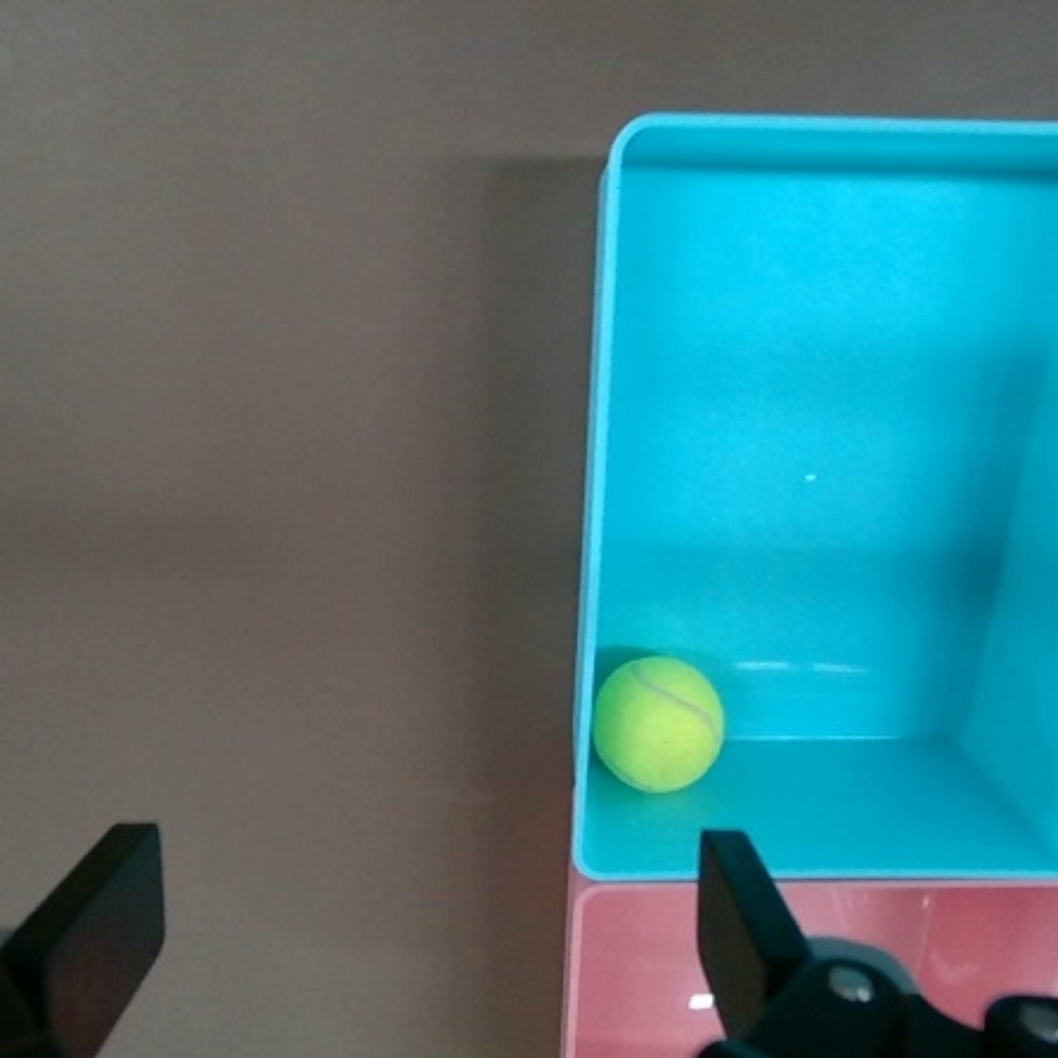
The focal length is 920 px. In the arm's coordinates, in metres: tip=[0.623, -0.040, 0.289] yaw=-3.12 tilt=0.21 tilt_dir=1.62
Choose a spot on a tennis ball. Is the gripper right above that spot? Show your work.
Tennis ball: at (659, 715)
Spot straight below the gripper: (465, 451)
Offset right in the image ≈ 0.092 m
Offset up in the image ≈ -0.124 m
Image right, in the arm's axes = (cos(yaw), sin(yaw)) = (cos(-3.12), sin(-3.12)) = (-1.000, -0.022)
Image up, in the arm's axes = (-sin(yaw), cos(yaw)) = (0.022, -1.000)
Move = offset right · image right + offset up · image up = 0.092 · (-1.000, -0.022) + (-0.124) · (0.022, -1.000) = (-0.095, 0.122) m
Target = tip + move = (0.623, -0.040) + (-0.095, 0.122) = (0.528, 0.082) m
Length of the move = √((-0.095)² + 0.122²) = 0.155 m
Lined up (within 0.02 m)? 0.155 ≥ 0.02, so no
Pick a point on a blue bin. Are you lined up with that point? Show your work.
Blue bin: at (914, 360)
Spot straight below the gripper: (465, 451)
Offset right in the image ≈ 0.213 m
Offset up in the image ≈ 0.040 m
Image right, in the arm's axes = (cos(yaw), sin(yaw)) = (cos(-3.12), sin(-3.12)) = (-1.000, -0.022)
Image up, in the arm's axes = (-sin(yaw), cos(yaw)) = (0.022, -1.000)
Move = offset right · image right + offset up · image up = 0.213 · (-1.000, -0.022) + 0.040 · (0.022, -1.000) = (-0.212, -0.045) m
Target = tip + move = (0.623, -0.040) + (-0.212, -0.045) = (0.411, -0.085) m
Length of the move = √((-0.212)² + (-0.045)²) = 0.217 m
Lined up (within 0.02 m)? 0.217 ≥ 0.02, so no
